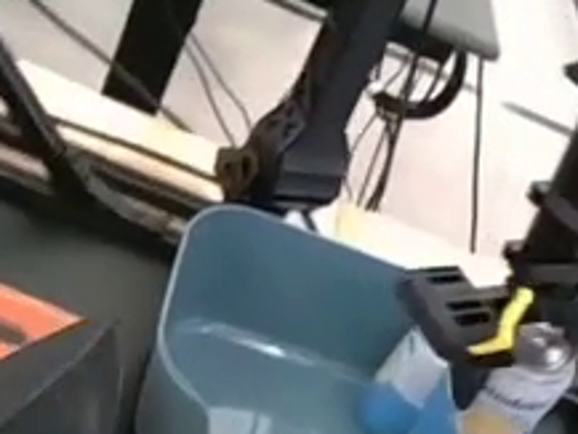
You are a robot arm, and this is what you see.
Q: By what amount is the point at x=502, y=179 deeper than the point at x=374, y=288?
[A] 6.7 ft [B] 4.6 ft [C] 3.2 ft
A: [A]
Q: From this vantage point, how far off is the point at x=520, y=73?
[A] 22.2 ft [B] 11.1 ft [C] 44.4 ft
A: [B]
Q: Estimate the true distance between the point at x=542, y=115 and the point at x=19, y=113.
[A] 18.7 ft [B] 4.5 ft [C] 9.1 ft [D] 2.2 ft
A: [C]
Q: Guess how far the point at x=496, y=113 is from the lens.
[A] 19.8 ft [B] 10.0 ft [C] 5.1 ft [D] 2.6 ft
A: [B]
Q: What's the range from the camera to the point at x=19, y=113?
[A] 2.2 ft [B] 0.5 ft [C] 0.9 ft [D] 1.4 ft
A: [A]
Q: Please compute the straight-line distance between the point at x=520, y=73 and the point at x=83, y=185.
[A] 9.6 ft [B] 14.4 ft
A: [A]
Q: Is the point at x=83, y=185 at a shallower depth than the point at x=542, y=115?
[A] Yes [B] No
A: [A]
